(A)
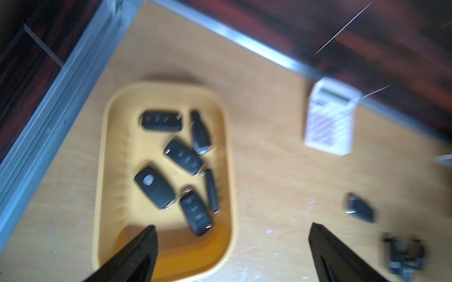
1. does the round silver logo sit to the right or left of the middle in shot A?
Left
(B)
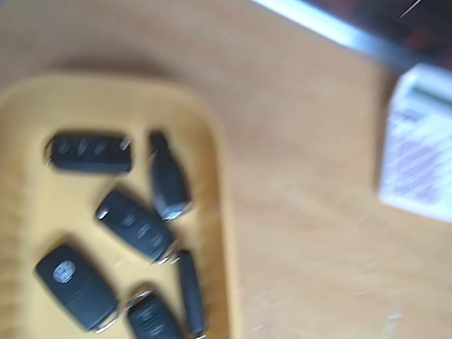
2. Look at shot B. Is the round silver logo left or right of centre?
Left
